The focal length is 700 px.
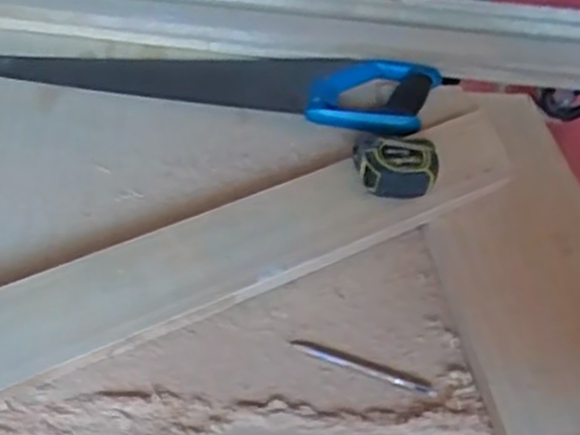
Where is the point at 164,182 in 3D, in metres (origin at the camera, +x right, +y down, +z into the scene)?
(-0.138, -0.038, 0.755)

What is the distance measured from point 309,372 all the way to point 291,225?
147 millimetres

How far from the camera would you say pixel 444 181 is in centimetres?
77.2

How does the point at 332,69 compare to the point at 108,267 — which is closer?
the point at 108,267

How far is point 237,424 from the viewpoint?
1.883ft

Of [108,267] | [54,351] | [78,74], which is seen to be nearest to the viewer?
[54,351]

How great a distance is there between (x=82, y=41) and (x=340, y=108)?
347 mm

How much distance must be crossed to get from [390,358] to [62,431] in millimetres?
295

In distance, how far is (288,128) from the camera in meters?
0.838

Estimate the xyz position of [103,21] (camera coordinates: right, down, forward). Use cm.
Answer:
(-25.0, -26.0, 92.2)

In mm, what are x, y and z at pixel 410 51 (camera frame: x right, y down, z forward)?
(138, -206, 976)

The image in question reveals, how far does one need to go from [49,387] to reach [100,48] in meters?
0.521

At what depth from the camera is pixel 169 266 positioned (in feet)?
2.066

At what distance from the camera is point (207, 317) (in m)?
0.629

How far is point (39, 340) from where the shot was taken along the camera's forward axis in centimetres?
54.8

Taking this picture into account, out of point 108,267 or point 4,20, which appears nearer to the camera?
point 108,267

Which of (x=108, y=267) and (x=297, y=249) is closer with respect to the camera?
(x=108, y=267)

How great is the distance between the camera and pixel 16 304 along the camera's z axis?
56.7cm

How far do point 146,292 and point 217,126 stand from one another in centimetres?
27.6

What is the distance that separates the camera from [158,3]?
0.956 meters

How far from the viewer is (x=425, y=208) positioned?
2.468 ft

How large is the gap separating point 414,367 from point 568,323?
0.152 metres

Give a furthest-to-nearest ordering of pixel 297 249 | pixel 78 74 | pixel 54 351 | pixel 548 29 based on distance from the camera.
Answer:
pixel 548 29, pixel 78 74, pixel 297 249, pixel 54 351
